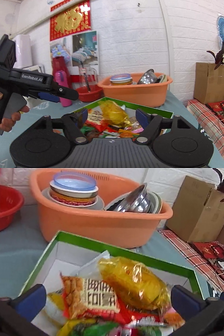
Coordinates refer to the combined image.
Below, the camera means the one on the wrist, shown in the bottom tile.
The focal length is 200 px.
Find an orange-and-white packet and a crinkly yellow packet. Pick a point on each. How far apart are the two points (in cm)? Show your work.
Orange-and-white packet: at (93, 295), depth ~ 24.9 cm
Crinkly yellow packet: at (133, 282), depth ~ 25.1 cm
Offset in the image plane ~ 5.4 cm
Depth offset = 25.1 - 24.9 = 0.2 cm
Total distance = sqrt(offset in the image plane**2 + depth offset**2) = sqrt(5.4**2 + 0.2**2) = 5.4 cm
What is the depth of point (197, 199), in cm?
72.1
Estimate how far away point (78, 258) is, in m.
0.38
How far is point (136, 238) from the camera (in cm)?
46.0
